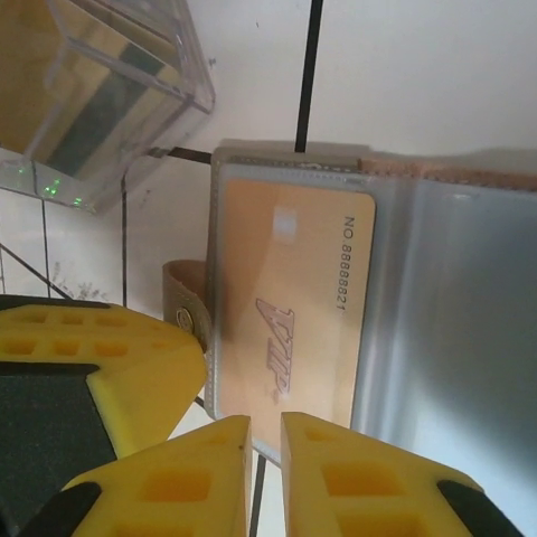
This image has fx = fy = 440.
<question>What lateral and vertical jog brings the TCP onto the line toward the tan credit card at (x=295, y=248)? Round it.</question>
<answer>right: 1 cm, up: 2 cm</answer>
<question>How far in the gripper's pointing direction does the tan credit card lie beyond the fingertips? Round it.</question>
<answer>5 cm</answer>
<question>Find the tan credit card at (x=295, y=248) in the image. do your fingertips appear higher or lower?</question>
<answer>lower</answer>
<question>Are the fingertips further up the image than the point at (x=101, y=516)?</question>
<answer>yes</answer>
